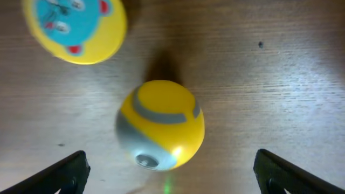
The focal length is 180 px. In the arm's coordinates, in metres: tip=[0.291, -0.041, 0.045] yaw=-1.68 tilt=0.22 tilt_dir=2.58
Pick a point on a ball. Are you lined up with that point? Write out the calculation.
Ball: at (160, 125)
Spot straight below the gripper: (171, 157)
Offset right in the image ~ -0.007 m
Offset up in the image ~ 0.016 m
Image right, in the arm's axes = (cos(yaw), sin(yaw)) = (cos(-1.68), sin(-1.68)) = (-0.109, -0.994)
Image up, in the arm's axes = (-sin(yaw), cos(yaw)) = (0.994, -0.109)
Move = offset right * image right + offset up * image up = -0.007 * (-0.109, -0.994) + 0.016 * (0.994, -0.109) = (0.017, 0.005) m
Target = tip + move = (0.291, -0.041) + (0.017, 0.005) = (0.308, -0.036) m
Length of the move = sqrt(0.017**2 + 0.005**2) = 0.018 m
Lined up (within 0.02 m)? 0.018 < 0.02, so yes
